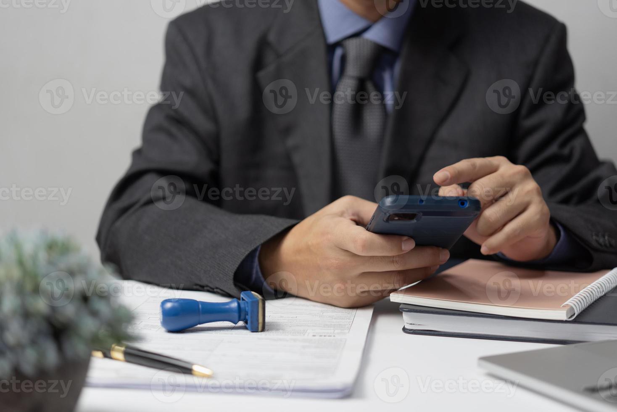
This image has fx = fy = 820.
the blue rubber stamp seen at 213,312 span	0.08 meters
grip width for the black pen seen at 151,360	0.01 meters
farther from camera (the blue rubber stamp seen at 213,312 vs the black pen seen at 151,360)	the blue rubber stamp
